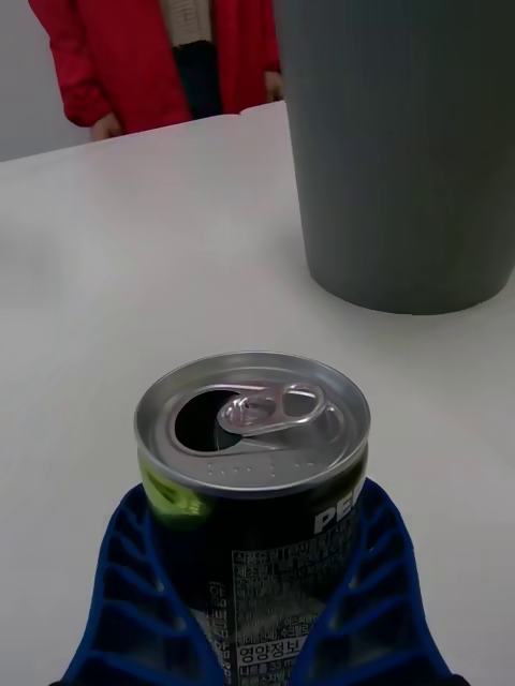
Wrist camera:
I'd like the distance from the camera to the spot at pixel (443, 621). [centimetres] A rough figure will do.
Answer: 15 centimetres.
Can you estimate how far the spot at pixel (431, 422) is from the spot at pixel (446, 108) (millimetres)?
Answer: 154 millimetres.
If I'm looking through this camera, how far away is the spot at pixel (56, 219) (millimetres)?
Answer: 470 millimetres.
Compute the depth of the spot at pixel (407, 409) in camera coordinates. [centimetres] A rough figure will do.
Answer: 23 centimetres.
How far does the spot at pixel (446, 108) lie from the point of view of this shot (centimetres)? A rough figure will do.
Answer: 20 centimetres.
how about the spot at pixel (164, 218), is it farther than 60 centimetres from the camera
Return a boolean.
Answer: False
